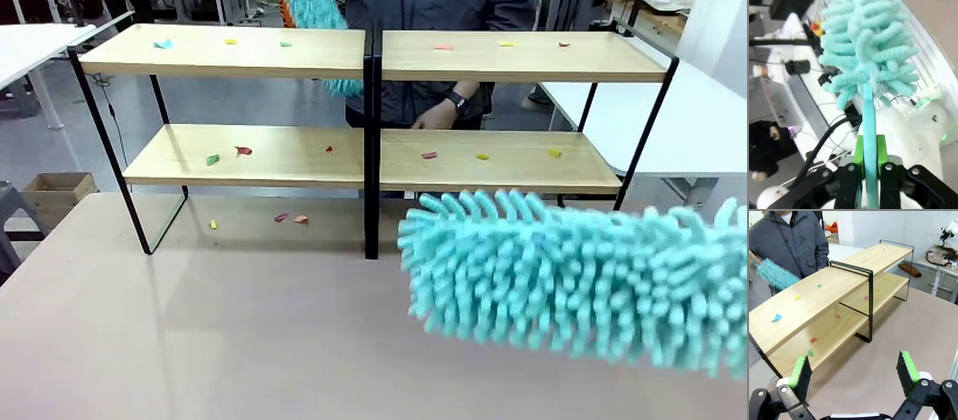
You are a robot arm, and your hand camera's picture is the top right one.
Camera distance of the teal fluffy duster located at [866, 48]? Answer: about 9.4 centimeters
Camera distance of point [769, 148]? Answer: about 140.1 centimeters
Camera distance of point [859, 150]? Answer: about 11.9 centimeters
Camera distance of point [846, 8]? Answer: about 9.9 centimeters
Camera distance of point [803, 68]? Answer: about 79.8 centimeters
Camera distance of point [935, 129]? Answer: about 40.2 centimeters
